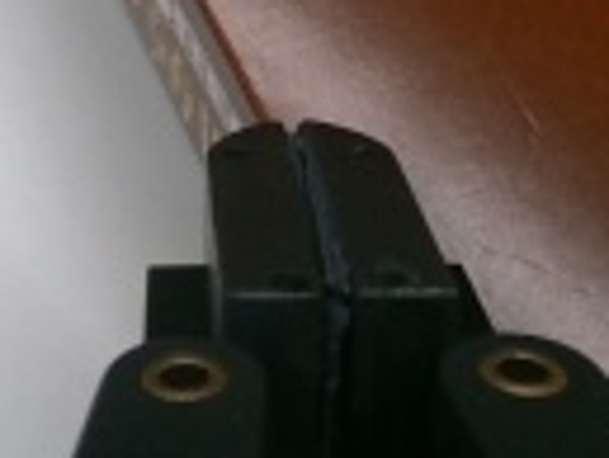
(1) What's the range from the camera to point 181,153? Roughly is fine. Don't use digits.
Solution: Seventeen centimetres.
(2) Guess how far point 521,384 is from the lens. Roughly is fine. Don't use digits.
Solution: Eight centimetres.
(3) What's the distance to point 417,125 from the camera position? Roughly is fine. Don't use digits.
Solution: Ten centimetres.
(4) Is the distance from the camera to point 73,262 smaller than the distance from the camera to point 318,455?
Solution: Nope.
